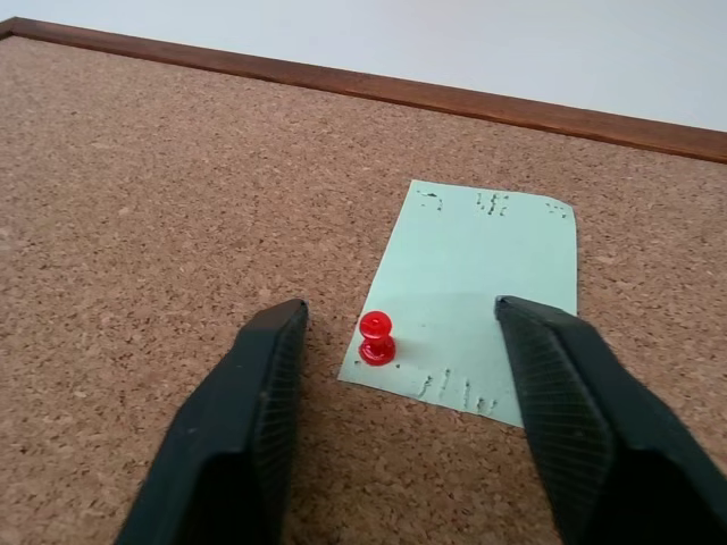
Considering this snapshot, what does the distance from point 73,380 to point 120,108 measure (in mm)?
131

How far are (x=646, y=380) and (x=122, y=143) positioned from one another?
180 mm

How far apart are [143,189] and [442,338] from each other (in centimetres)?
10.8

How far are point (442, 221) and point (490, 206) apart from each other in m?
0.016

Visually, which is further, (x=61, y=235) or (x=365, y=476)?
(x=61, y=235)

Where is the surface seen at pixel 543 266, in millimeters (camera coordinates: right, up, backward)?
(48, 2, -116)

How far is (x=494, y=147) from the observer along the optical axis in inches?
6.12

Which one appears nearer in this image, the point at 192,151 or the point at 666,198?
the point at 666,198

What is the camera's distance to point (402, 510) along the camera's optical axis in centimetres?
7.9

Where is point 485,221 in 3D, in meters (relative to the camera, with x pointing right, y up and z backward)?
(0.037, 0.015, -0.128)

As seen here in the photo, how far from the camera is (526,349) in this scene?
0.298ft

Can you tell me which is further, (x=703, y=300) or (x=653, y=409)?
(x=703, y=300)

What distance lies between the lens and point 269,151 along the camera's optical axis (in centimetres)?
15.8

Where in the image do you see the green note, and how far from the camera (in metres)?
(477, 291), 0.111 metres

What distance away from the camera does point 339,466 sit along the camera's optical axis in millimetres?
84

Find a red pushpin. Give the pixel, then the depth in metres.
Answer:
[378,338], 0.090 metres

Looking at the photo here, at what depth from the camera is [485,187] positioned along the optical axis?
0.140m

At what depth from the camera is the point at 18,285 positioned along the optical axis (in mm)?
118

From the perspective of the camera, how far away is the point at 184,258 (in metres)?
0.123
